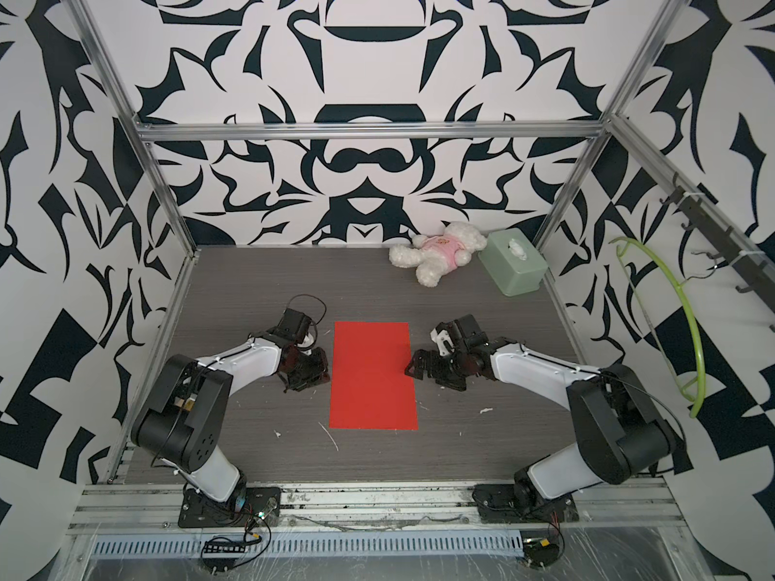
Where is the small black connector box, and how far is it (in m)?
(537, 550), 0.730 m
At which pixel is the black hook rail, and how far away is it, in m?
(711, 233), 0.655 m
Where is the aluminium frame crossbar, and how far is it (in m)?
(585, 129), 0.945 m
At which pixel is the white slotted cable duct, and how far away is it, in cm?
(321, 545), 71.7 cm
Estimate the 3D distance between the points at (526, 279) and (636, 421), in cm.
64.3
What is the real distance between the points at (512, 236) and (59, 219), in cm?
114.3
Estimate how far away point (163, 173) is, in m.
1.038
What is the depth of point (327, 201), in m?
1.134
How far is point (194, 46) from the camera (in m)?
0.804
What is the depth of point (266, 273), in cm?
121.1
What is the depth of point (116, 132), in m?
0.878
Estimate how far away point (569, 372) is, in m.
0.525
